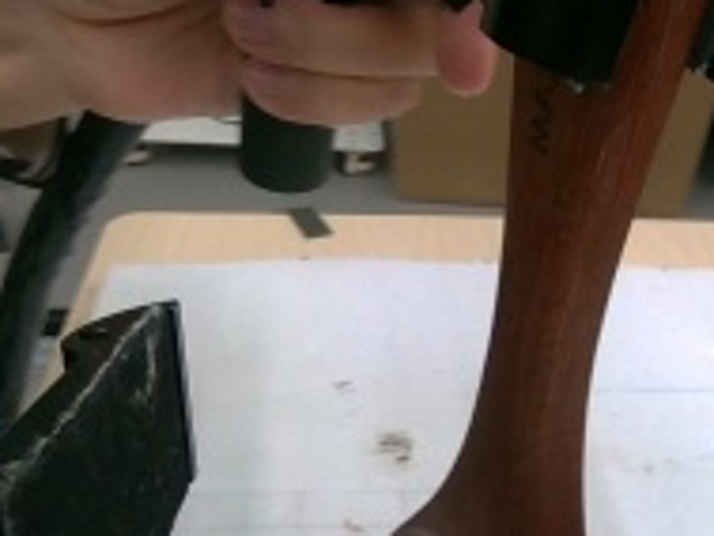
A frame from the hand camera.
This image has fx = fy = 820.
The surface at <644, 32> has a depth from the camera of 8.4 cm.
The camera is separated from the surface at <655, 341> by 48.8 cm.
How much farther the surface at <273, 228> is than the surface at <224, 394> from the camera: 18.2 cm.
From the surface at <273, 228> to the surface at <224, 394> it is 20.5 cm.
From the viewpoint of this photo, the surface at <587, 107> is 9.0 cm away.
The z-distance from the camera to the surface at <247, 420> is 41.8 cm.
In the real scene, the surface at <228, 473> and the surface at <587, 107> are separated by 32.9 cm, point to point.
